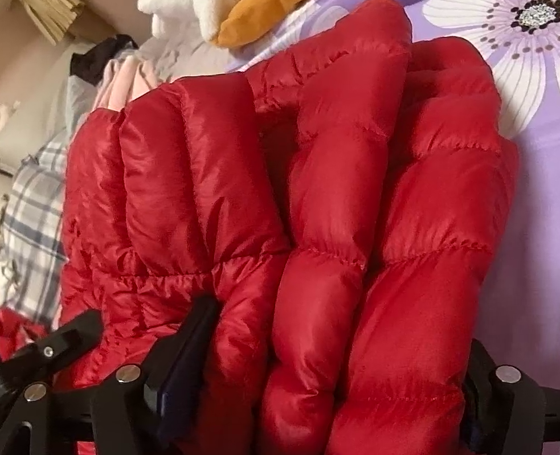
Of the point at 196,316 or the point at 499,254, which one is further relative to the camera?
the point at 499,254

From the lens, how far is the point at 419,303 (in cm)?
7.9

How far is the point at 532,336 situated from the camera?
0.105 meters

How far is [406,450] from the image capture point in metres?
0.063

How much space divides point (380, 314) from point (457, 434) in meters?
0.037

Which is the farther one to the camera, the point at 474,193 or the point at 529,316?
the point at 529,316

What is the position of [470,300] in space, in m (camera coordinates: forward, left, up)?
(0.076, -0.046, -0.019)

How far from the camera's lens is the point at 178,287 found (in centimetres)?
11.4

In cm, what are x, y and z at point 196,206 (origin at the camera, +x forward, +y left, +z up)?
(10.8, 2.6, 0.6)

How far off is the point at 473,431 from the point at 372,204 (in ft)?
0.212

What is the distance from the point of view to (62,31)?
120.9 cm

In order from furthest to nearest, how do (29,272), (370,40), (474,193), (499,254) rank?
(29,272) → (499,254) → (370,40) → (474,193)

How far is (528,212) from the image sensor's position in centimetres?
12.9

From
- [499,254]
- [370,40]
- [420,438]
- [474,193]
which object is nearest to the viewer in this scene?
[420,438]

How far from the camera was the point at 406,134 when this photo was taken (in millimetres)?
106

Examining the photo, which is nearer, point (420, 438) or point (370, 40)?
point (420, 438)

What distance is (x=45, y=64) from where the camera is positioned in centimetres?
122.8

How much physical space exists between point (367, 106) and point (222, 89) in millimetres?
48

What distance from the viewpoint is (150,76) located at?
610 millimetres

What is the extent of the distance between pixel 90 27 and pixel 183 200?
1.779m

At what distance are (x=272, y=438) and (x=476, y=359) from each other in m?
0.059

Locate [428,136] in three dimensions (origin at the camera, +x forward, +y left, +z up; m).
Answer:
(0.101, -0.046, 0.029)

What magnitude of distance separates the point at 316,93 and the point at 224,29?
342mm
